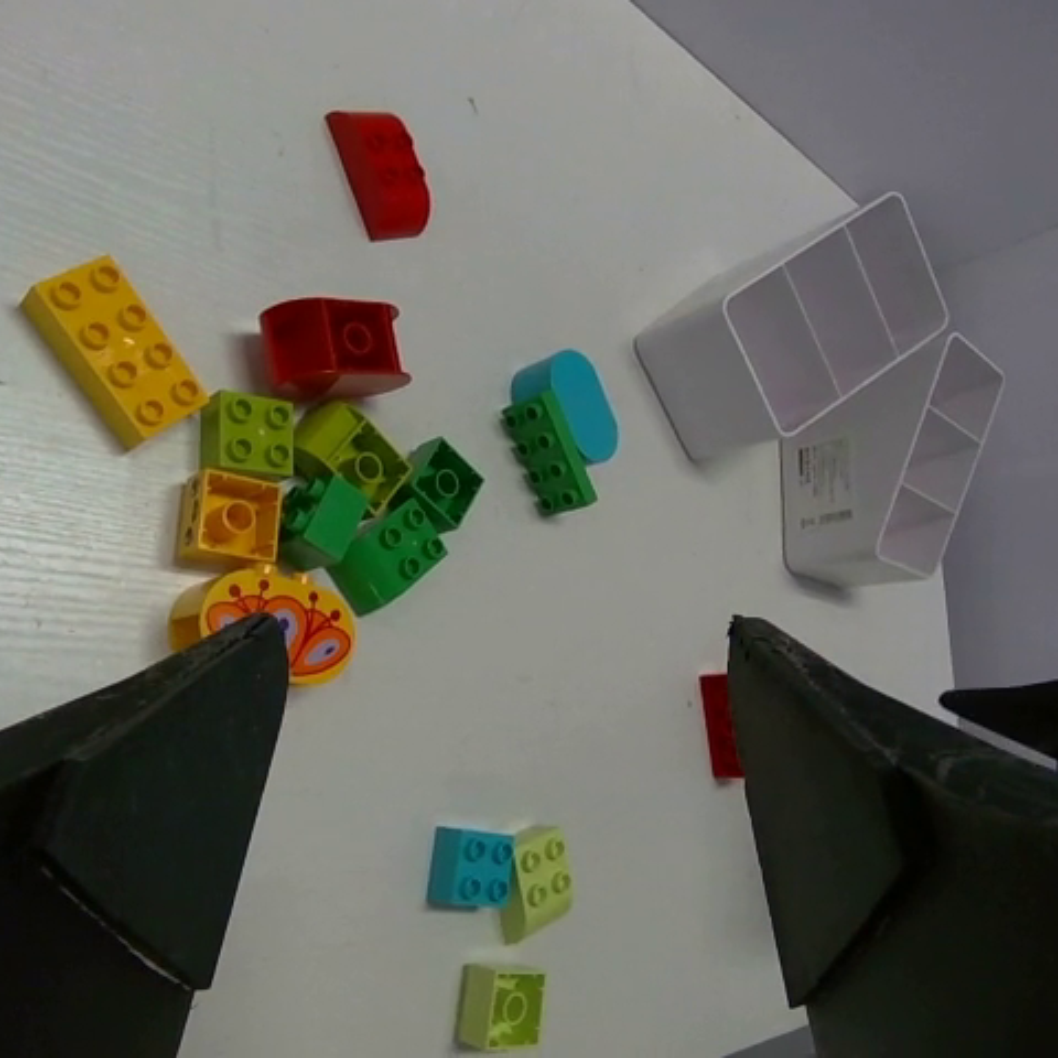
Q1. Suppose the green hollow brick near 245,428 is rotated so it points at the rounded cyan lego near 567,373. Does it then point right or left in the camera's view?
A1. right

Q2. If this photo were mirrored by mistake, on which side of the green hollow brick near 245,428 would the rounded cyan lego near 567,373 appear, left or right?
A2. left

